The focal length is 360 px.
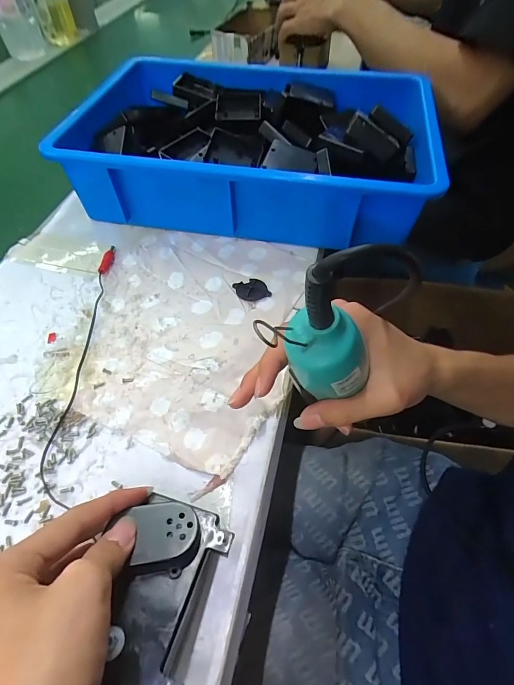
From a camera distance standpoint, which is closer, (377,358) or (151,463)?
(377,358)

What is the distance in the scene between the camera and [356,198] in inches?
13.38

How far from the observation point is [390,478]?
42.8cm

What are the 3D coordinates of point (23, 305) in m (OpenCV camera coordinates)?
(-0.241, -0.038, 0.373)

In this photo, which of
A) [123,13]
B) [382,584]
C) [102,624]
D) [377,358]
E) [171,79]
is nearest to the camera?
[102,624]

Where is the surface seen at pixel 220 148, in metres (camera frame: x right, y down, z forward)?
(-0.039, -0.208, 0.388)

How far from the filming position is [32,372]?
327 millimetres

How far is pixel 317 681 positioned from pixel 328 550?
120mm

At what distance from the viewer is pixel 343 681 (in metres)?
0.327

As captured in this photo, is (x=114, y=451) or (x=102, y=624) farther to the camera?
(x=114, y=451)

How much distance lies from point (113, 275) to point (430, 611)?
466 millimetres

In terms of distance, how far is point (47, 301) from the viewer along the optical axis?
0.374m

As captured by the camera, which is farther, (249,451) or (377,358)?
(249,451)

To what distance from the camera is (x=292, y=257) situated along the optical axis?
0.413 metres

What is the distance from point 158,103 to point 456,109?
0.412m

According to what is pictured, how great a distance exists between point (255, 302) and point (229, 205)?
0.108m

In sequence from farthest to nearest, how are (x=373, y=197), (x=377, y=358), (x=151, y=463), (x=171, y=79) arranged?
(x=171, y=79) → (x=373, y=197) → (x=151, y=463) → (x=377, y=358)

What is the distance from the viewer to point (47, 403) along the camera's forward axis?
1.012ft

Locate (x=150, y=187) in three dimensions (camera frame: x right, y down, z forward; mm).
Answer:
(-112, -163, 381)

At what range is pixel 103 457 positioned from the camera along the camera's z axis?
28.3 cm

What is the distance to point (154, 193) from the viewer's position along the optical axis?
15.33 inches

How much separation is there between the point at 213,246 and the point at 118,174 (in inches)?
4.73

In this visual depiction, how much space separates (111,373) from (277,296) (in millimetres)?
177
